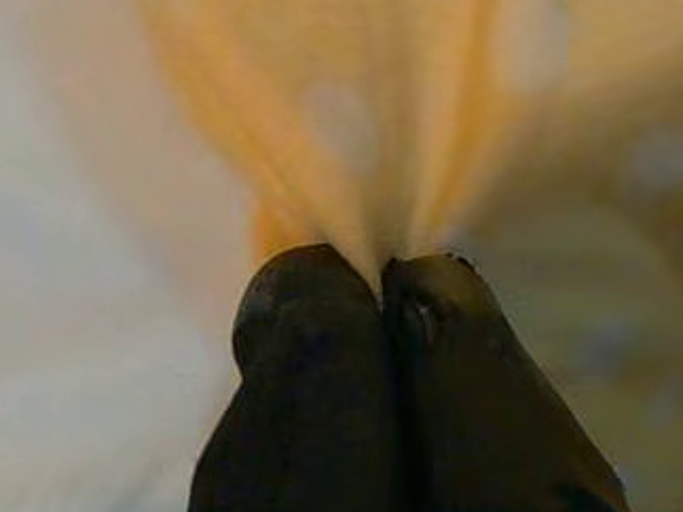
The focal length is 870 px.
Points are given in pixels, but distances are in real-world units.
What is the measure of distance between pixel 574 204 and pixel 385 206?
24 mm

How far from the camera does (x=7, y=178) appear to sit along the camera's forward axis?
12.6 centimetres

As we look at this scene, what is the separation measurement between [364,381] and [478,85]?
39 mm

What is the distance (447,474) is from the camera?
0.209 feet

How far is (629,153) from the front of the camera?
0.332 ft

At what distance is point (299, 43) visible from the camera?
0.299 feet

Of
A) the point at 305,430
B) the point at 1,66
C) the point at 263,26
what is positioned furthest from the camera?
the point at 1,66

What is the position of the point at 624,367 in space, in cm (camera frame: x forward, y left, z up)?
(12.3, -4.0, -1.6)

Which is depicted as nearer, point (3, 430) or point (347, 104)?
point (347, 104)

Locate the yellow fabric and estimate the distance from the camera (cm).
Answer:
[468, 34], 9.3 cm

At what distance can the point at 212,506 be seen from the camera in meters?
0.064

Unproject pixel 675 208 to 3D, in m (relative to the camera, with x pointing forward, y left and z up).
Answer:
(0.110, -0.042, 0.006)

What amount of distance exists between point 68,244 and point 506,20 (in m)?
0.068

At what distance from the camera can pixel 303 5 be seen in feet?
0.298

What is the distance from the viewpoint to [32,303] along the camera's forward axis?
0.126m

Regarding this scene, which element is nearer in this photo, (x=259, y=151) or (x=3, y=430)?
(x=259, y=151)

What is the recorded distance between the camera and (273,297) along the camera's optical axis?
0.083 m
